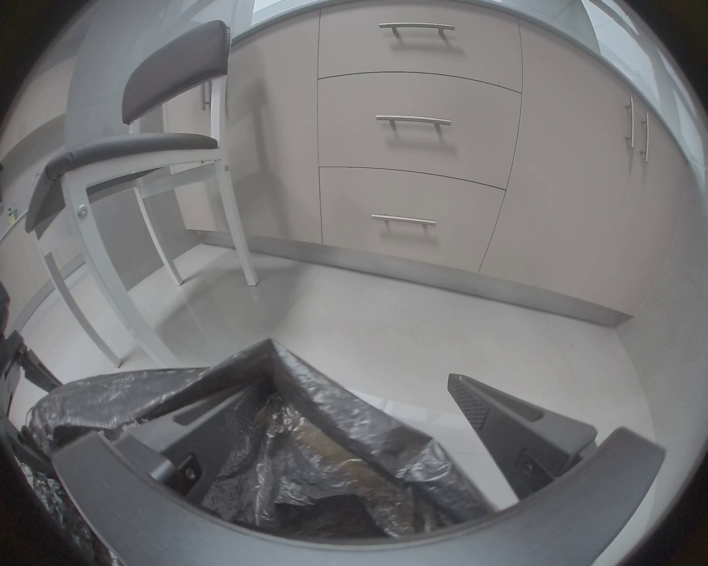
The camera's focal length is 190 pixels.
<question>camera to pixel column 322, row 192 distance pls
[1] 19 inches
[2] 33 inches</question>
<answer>1</answer>
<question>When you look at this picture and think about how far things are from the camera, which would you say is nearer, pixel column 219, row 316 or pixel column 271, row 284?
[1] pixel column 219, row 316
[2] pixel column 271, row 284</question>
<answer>1</answer>
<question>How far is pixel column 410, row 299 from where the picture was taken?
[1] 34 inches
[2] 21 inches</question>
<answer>2</answer>
